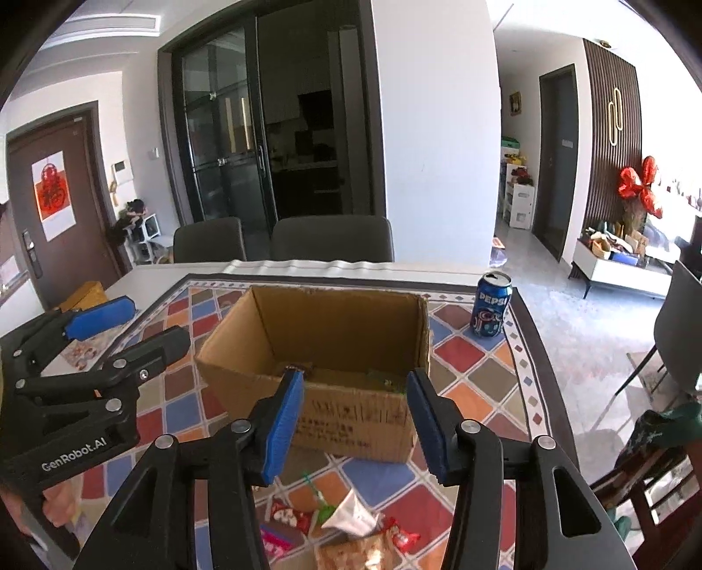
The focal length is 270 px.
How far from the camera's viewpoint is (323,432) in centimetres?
26.1

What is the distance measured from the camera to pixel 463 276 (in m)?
0.64

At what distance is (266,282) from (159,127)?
182.5 cm

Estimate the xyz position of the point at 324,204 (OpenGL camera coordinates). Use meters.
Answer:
(-0.403, 1.263, -3.350)

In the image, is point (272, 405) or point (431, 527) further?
point (431, 527)

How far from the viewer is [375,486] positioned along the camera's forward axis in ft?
0.85

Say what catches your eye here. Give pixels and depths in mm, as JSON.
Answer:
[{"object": "red-white packet", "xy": [290, 515], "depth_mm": 215}, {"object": "open cardboard box", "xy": [325, 333], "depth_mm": 371}, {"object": "white wrapper", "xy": [351, 515], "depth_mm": 200}, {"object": "green lollipop", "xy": [323, 509], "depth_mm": 225}, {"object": "Pepsi can", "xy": [492, 305], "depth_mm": 405}]

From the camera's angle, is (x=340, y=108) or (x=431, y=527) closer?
(x=431, y=527)

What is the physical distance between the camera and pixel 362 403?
21.1 cm

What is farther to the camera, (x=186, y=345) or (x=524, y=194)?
(x=524, y=194)

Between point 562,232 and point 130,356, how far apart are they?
126.69 inches

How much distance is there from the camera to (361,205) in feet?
5.22

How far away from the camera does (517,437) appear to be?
280 mm

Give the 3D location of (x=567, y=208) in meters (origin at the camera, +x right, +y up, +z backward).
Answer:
(2.207, 0.973, -2.042)

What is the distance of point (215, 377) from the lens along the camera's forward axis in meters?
0.25

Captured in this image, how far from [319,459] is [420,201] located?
1.30 meters

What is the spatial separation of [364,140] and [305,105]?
1.84 meters

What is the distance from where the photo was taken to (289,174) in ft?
10.50
